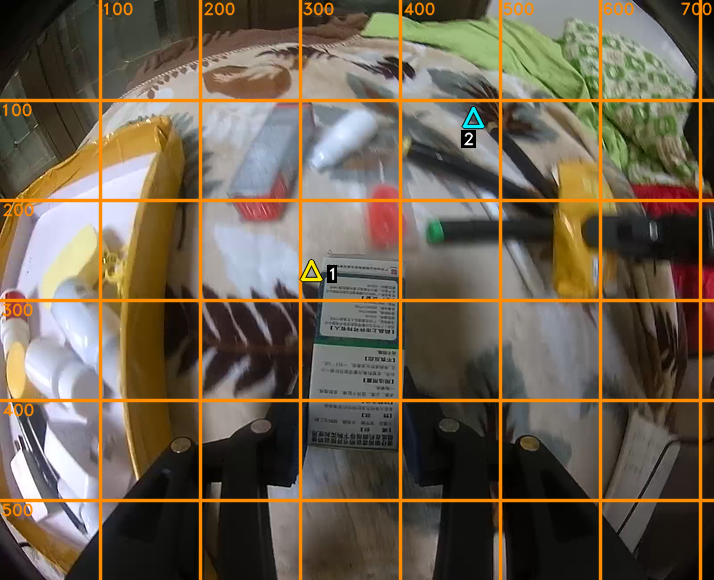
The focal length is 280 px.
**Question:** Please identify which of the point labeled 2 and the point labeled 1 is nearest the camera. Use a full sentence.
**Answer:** The nearer to the camera, of the point labeled 2 and the point labeled 1, is the point labeled 1.

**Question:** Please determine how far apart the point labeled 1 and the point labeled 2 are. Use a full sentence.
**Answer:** The direct distance between the point labeled 1 and the point labeled 2 works out to 262 millimetres.

